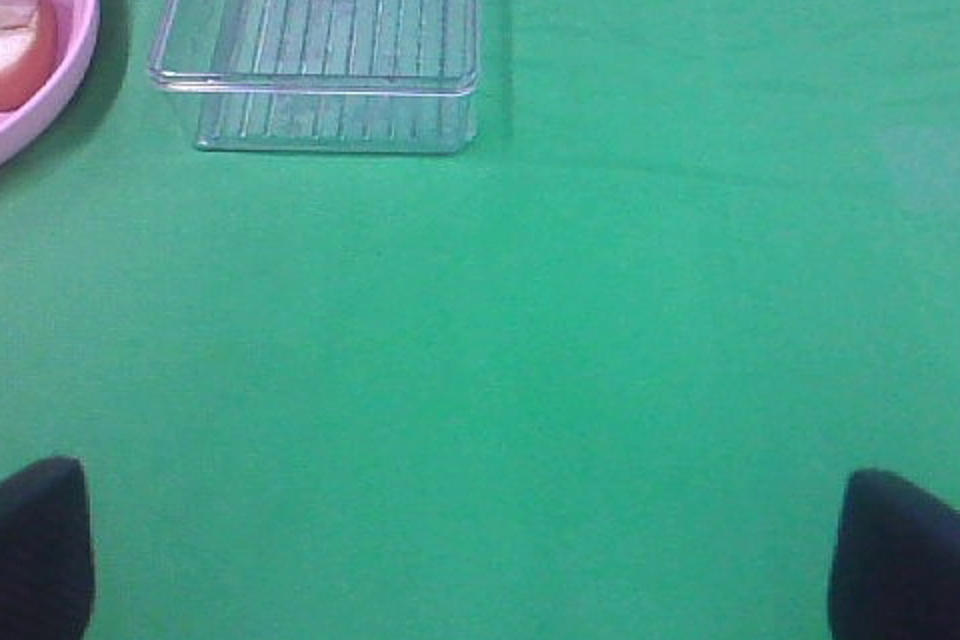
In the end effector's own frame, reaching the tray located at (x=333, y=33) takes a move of 5.7 cm left, 1.1 cm up and 38.3 cm forward.
